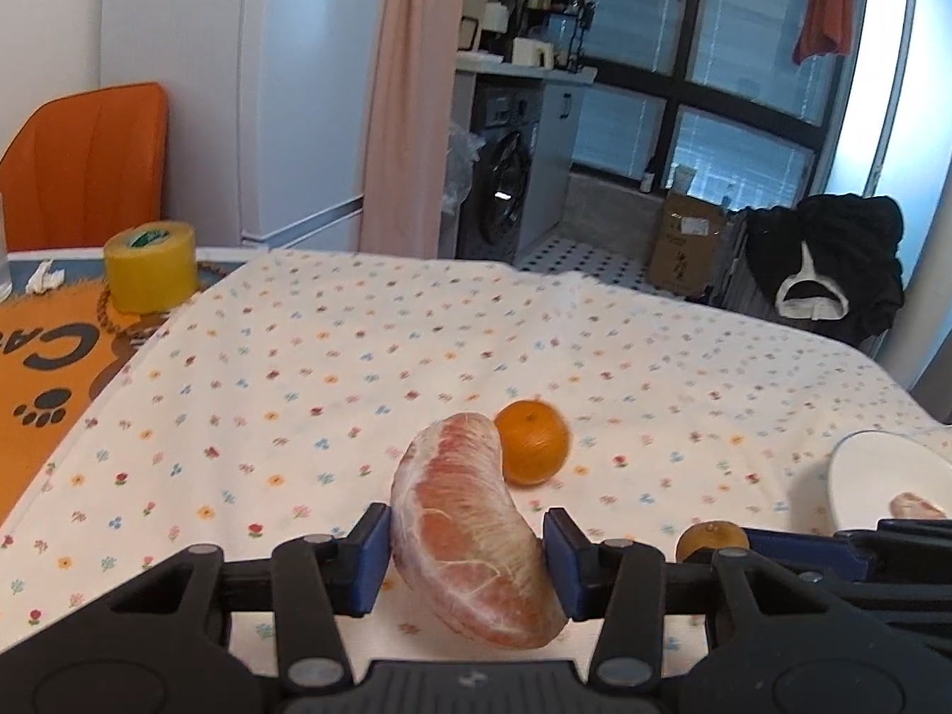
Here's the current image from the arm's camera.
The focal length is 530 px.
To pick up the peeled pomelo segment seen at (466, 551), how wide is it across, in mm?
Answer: 38 millimeters
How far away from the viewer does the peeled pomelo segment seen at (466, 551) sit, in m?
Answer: 0.135 meters
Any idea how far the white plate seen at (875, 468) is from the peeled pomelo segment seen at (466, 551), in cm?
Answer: 30.3 centimeters
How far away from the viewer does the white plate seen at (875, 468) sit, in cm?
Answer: 27.3 centimeters
